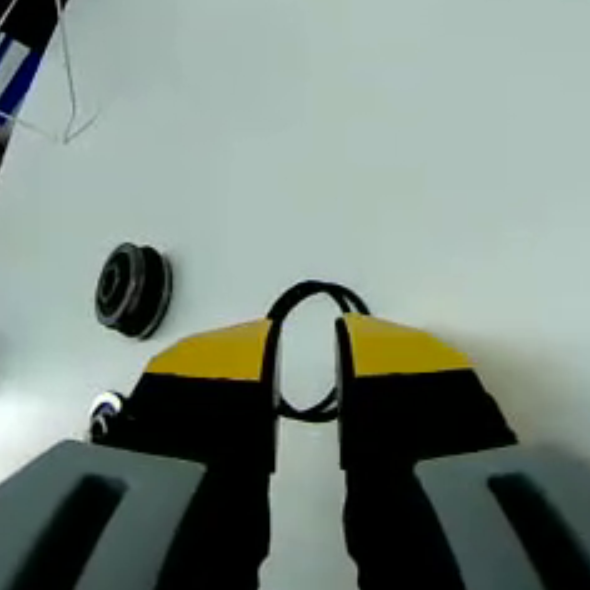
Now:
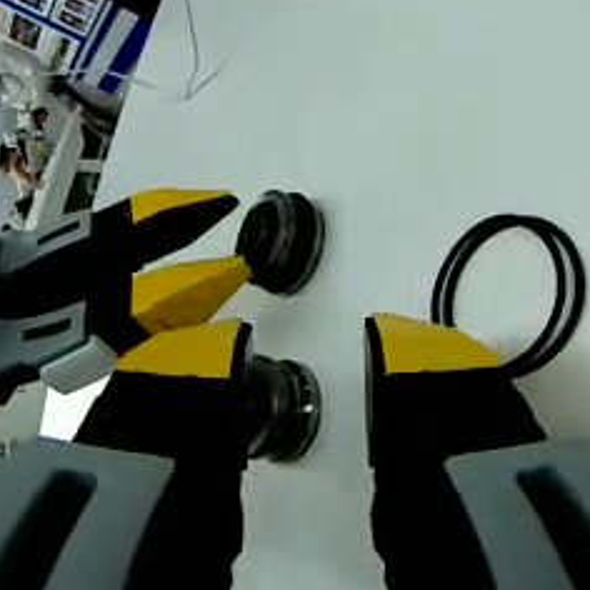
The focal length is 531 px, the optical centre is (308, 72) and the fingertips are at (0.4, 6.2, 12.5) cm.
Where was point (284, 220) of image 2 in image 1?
[135, 271]
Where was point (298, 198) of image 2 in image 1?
[149, 252]
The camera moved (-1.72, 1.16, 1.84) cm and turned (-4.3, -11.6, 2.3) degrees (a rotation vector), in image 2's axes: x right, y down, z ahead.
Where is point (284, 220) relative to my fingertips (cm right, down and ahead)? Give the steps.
Same point in image 1: (135, 271)
Lens distortion: too large to triangulate
Depth ≈ 19.9 cm
Right of the camera ≈ -0.9 cm
Down from the camera ≈ 5.7 cm
Offset = (right, down, depth) - fingertips = (-0.9, 5.7, 19.9) - (0.4, 6.2, 12.5) = (-1.3, -0.5, 7.4) cm
Between the fingers? no
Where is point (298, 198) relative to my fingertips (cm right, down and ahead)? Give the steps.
Same point in image 1: (149, 252)
Lens distortion: too large to triangulate
Depth ≈ 20.9 cm
Right of the camera = (x - centre x) × depth / focal length = (298 - 308) × 20.9 / 531 = -0.4 cm
Down from the camera = (y - centre y) × depth / focal length = (198 - 72) × 20.9 / 531 = 5.0 cm
Offset = (right, down, depth) - fingertips = (-0.4, 5.0, 20.9) - (0.4, 6.2, 12.5) = (-0.8, -1.2, 8.4) cm
Between the fingers? no
